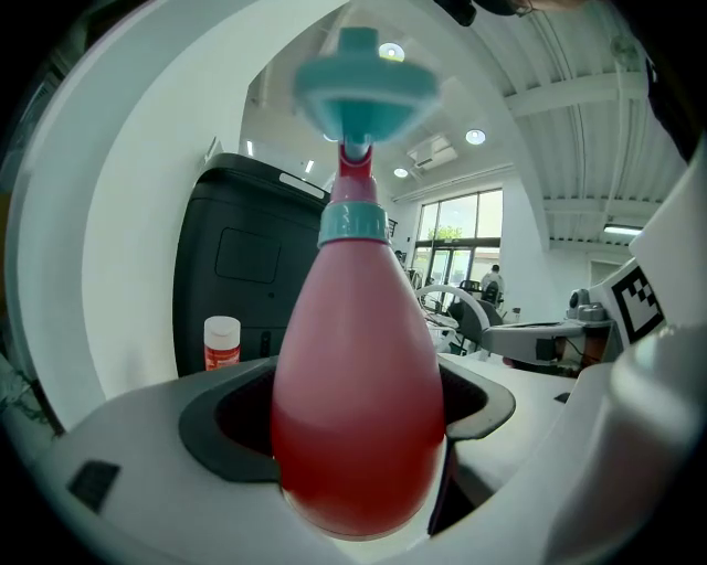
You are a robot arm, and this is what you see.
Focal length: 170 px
Say whether the spray bottle at x=354, y=387 is located less than 0.1 m from the camera that shot this.
Answer:
Yes
The spot at x=430, y=279 is how far from the camera? Answer in meters. Roughly is fine.
Answer:
5.6 m
the depth at the spot at x=304, y=188? Answer in meters. Roughly is fine.
Answer:
0.4 m
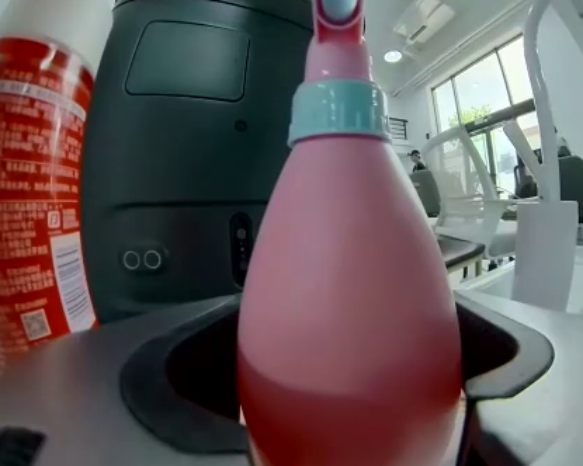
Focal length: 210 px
Say whether the spot at x=329, y=120 is located less than 0.1 m from the camera that shot this.
Answer:
Yes
The spot at x=493, y=93 is how far from the camera? Answer in meters. Roughly is fine.
Answer:
2.7 m
the depth at the spot at x=295, y=75? Answer in meters. Roughly is fine.
Answer:
0.3 m
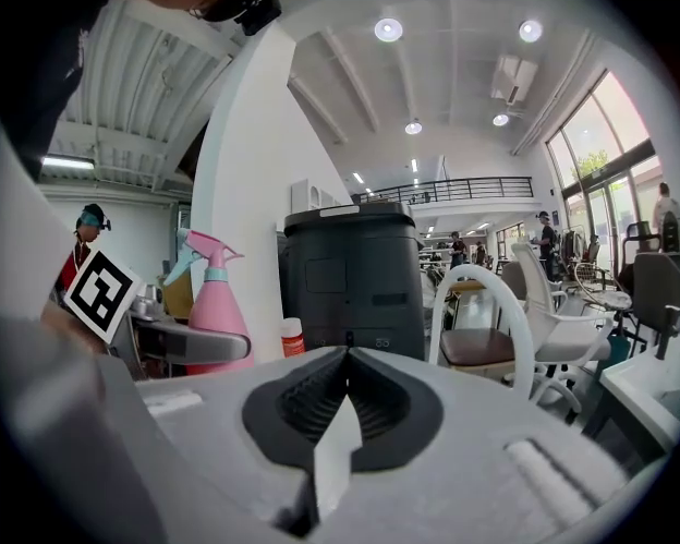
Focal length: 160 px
Say whether the spray bottle at x=218, y=310 is located less than 0.066 m from the camera that shot this.
Answer:
No
The spot at x=357, y=178 is how far from the camera? Answer in meters. Roughly is fine.
Answer:
5.8 m
the depth at the spot at x=262, y=153? Answer in meters. Roughly is fine.
Answer:
0.5 m
